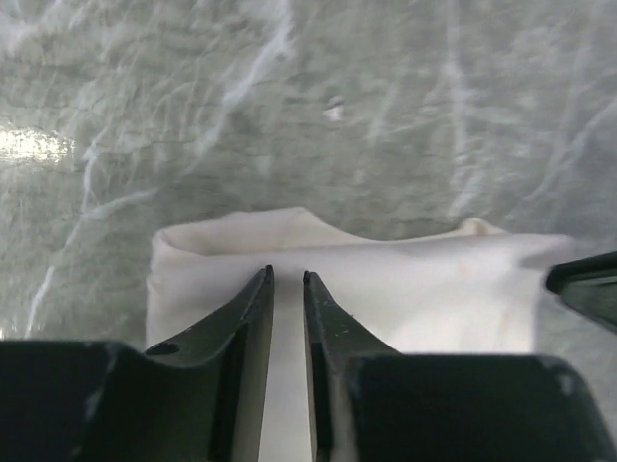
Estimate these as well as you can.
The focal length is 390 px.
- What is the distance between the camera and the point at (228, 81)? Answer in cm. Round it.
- The point at (228, 81) is at a depth of 17 centimeters.
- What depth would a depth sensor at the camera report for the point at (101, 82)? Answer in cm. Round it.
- The z-distance from the camera to the point at (101, 82) is 14 centimeters.
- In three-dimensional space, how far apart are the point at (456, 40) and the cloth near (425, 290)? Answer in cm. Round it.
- The actual distance between the point at (456, 40) and the cloth near (425, 290) is close to 15 centimeters.
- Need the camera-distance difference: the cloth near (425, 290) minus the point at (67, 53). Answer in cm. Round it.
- Taking the point at (67, 53) as the reference, the cloth near (425, 290) is farther away by 9 centimeters.
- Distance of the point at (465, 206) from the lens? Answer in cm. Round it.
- The camera depth at the point at (465, 206) is 25 centimeters.
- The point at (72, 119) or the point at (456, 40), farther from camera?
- Out of the point at (72, 119) and the point at (456, 40), the one further from the camera is the point at (456, 40).
